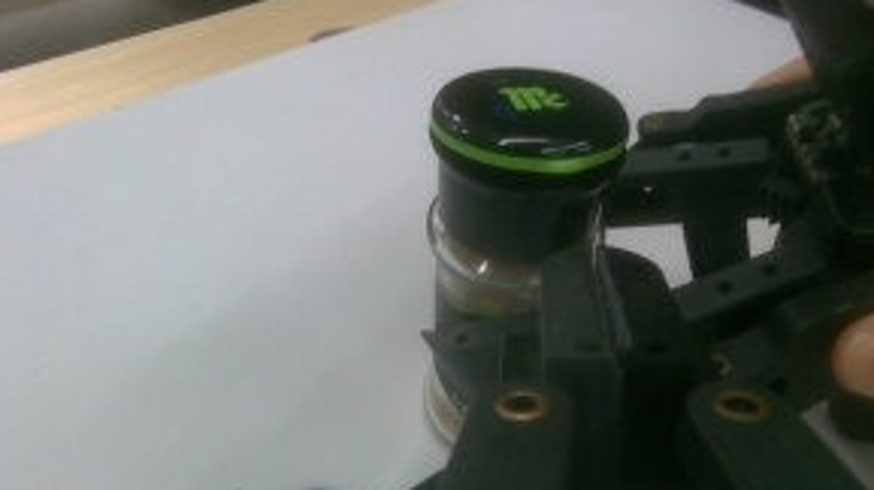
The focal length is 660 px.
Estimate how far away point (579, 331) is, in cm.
8.2
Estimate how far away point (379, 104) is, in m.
0.333
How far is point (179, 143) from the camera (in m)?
0.290
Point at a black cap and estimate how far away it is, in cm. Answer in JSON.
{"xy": [527, 122], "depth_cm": 12.8}
